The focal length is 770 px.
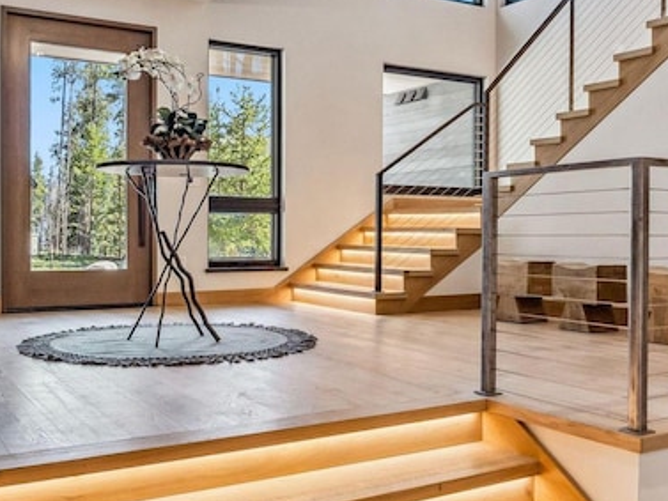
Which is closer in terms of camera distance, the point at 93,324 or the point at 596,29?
the point at 93,324

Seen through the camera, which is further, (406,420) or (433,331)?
(433,331)

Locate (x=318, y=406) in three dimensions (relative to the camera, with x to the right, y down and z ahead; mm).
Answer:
(-58, 570, 2803)

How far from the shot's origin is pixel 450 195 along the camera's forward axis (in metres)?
7.71

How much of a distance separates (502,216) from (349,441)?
4.10 m

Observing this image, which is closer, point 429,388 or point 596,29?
point 429,388

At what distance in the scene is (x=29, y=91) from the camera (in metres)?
5.95

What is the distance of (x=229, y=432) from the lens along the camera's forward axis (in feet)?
7.95

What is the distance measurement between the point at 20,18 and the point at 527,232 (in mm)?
4428

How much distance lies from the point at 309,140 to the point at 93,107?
6.16 feet

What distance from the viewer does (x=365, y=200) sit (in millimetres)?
7343

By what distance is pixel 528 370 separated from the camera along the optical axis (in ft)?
11.7

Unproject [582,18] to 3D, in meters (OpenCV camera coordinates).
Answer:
(2.26, -2.11, 7.12)

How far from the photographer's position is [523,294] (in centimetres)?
545

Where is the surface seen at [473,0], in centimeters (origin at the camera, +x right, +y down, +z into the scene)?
(144, -257, 803)

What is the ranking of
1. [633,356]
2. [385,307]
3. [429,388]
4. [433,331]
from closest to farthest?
1. [633,356]
2. [429,388]
3. [433,331]
4. [385,307]

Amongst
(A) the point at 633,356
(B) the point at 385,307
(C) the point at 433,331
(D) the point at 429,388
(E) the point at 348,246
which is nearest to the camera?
(A) the point at 633,356

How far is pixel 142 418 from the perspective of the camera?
2.62 metres

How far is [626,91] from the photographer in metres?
5.62

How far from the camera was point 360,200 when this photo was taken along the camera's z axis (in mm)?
7319

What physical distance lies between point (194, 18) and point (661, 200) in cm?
393

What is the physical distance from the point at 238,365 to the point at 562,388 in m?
1.49

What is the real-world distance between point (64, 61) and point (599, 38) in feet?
15.0
